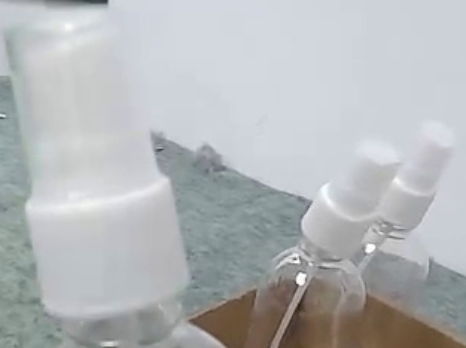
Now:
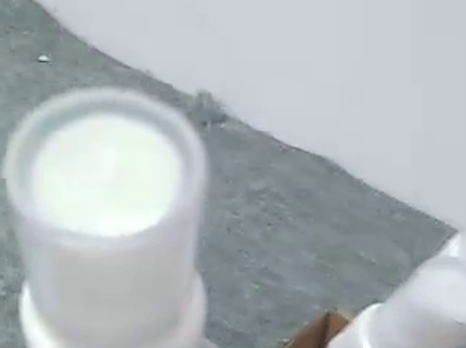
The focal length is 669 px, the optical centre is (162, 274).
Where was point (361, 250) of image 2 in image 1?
hidden
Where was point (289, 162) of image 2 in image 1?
[276, 200]
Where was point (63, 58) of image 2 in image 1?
hidden
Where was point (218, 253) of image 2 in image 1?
[216, 254]
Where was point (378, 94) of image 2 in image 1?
[348, 142]
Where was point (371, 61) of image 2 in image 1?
[342, 116]
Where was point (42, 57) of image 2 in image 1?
hidden
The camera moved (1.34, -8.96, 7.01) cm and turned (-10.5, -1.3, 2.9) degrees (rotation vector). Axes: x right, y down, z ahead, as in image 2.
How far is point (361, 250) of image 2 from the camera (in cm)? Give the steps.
Same point in image 1: hidden, so can't triangulate
Depth by eye ≈ 39.7 cm
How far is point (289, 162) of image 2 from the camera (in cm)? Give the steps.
Same point in image 1: (276, 200)
Lens distortion: small
Corrected for the turn = (276, 200) rotated by (10.5, 1.3, -2.9) degrees = (289, 65)
Shift in y = 65 - 162 = -97 px
Pixels from centre = 65 - 274 = -209 px
Depth = (focal length × move down - pixels from centre × move ahead) / shift = (669 × (-8.96) - (-209) × 7.01) / (-97) = (-5994.24 - (-1465.09)) / (-97) = -4529.15 / (-97) = 46.7 cm
